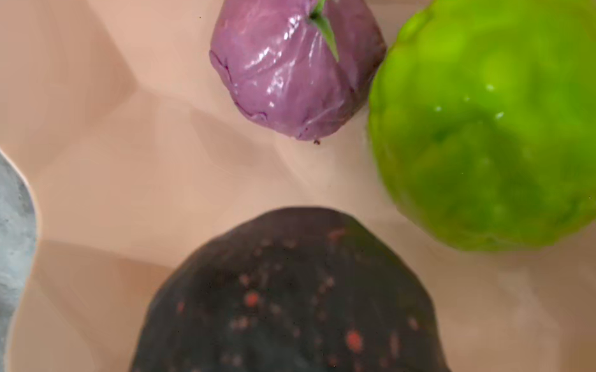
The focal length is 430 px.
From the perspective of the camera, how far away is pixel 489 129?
0.316ft

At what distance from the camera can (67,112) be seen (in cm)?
14.2

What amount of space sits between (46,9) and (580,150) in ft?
0.512

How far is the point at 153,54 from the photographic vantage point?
0.514 feet

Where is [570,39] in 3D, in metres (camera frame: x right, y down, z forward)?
(0.057, -0.029, 0.089)

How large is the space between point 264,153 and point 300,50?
2.37 inches

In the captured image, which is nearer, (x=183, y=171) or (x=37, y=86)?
(x=37, y=86)

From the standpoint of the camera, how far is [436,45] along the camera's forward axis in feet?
0.329

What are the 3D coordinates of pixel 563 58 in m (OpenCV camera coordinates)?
(0.056, -0.026, 0.090)

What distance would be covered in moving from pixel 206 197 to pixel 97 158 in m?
0.040

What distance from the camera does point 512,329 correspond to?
0.480 feet

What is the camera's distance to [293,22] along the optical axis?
118mm

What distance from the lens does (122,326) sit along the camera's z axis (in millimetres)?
142

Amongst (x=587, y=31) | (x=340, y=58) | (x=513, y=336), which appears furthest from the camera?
(x=513, y=336)

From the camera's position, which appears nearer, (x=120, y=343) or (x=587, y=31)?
(x=587, y=31)

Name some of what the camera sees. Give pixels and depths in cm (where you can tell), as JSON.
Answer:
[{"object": "avocado", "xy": [284, 353]}, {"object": "purple fruit", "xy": [299, 44], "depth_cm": 11.8}]

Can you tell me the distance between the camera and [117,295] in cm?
14.4

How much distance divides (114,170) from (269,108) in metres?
0.062
